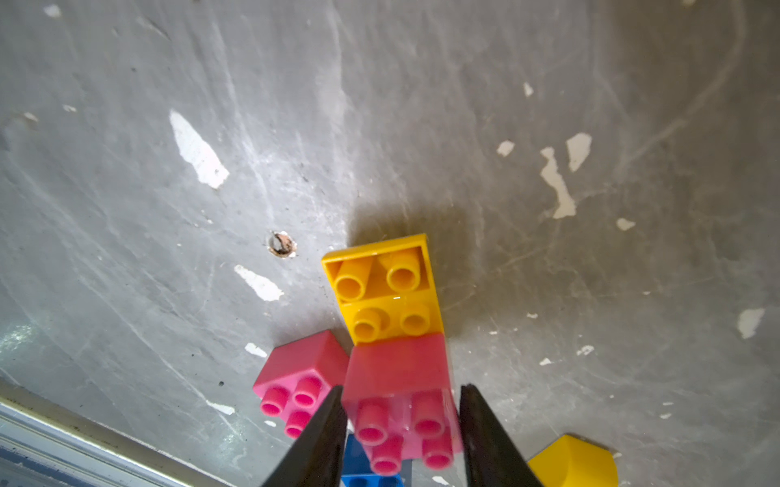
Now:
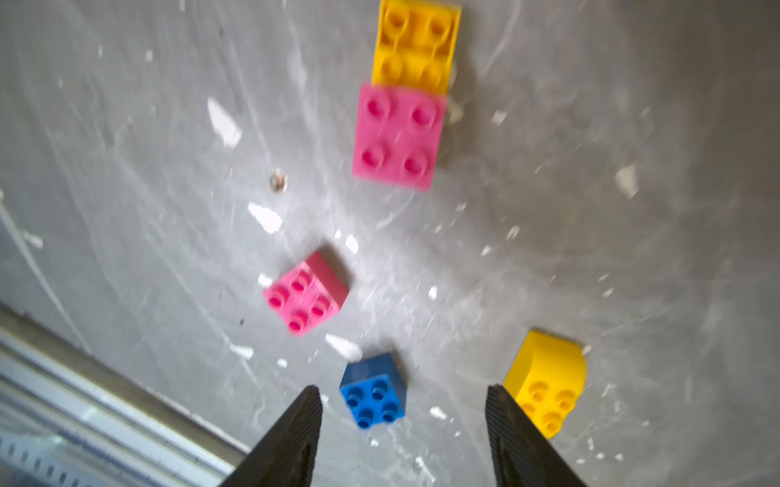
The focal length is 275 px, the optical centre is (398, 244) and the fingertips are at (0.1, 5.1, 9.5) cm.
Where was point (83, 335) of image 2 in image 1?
[3, 367]
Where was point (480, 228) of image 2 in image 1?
[548, 340]
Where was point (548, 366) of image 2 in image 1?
[582, 477]
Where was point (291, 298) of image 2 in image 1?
[292, 403]
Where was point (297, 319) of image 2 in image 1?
[297, 426]
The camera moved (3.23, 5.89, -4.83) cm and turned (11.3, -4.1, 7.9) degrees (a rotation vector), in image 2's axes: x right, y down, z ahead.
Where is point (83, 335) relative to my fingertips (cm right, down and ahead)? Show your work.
Same point in image 1: (3, 367)
Lens distortion: small
With the camera's turn undone = (3, 367) rotated by (-11.3, 4.1, -7.9) degrees = (36, 479)
Shift in y = 479 − 335 = 144 px
Pixels from centre = 479 − 244 = 235 px
Depth = (focal length × move down − pixels from centre × move ahead) ÷ shift = (275 × 5.89 − 235 × (-4.83)) ÷ 144 = (1619.75 − (-1135.05)) ÷ 144 = 2754.8 ÷ 144 = 19.1 cm
Right of the camera ≈ -22.0 cm
Down from the camera ≈ 5.9 cm
Offset = (right, down, depth) − fingertips = (-22.0, 5.9, 19.1) − (0.1, 5.1, 9.5) = (-22.1, 0.8, 9.6) cm
Between the fingers? no
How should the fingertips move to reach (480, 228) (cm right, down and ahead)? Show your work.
Same point in image 1: (548, 340)
Lens distortion: small
With the camera's turn undone = (548, 340) rotated by (-11.3, 4.1, -7.9) degrees = (608, 385)
Shift in y = 385 − 228 = 157 px
Pixels from centre = 385 − 244 = 141 px
Depth = (focal length × move down − pixels from centre × move ahead) ÷ shift = (275 × 5.89 − 141 × (-4.83)) ÷ 157 = (1619.75 − (-681.03)) ÷ 157 = 2300.78 ÷ 157 = 14.7 cm
Right of the camera = (x − centre x) × depth ÷ focal length = (480 − 398) × 14.7 ÷ 275 = 4.4 cm
Down from the camera = (y − centre y) × depth ÷ focal length = (228 − 244) × 14.7 ÷ 275 = -0.9 cm
Offset = (right, down, depth) − fingertips = (4.4, -0.9, 14.7) − (0.1, 5.1, 9.5) = (4.3, -6.0, 5.2) cm
Between the fingers? no
